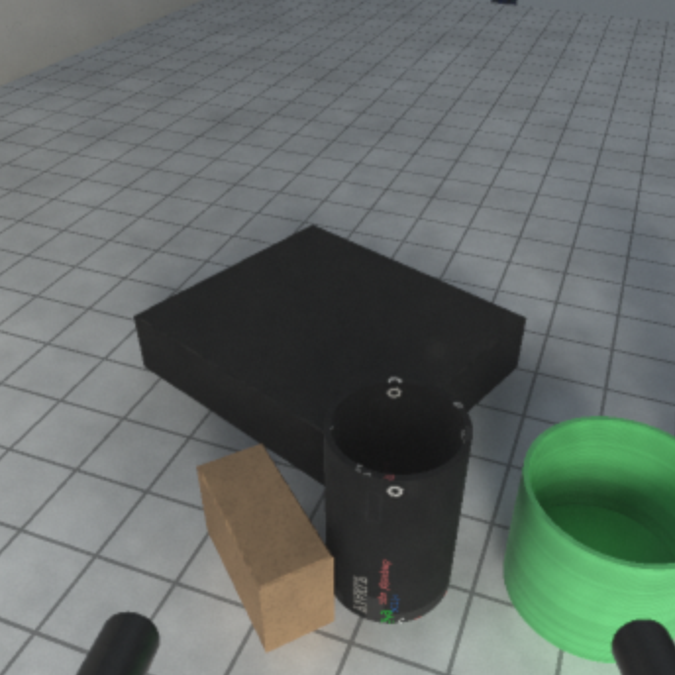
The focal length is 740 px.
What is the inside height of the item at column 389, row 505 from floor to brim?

Approx. 67 mm.

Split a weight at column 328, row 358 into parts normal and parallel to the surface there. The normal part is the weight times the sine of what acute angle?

Approx. 90 degrees.

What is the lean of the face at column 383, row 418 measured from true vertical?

Approx. 0 degrees.

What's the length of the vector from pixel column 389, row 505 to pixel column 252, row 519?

Approx. 53 mm.

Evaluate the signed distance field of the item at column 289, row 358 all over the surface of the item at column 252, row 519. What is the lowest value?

Approx. 23 mm.

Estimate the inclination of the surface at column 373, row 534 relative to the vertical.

Approx. 0 degrees.

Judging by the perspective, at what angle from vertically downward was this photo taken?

Approx. 54 degrees.

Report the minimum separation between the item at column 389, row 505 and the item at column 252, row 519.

Approx. 5 mm.

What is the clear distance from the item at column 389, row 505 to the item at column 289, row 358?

Approx. 6 mm.

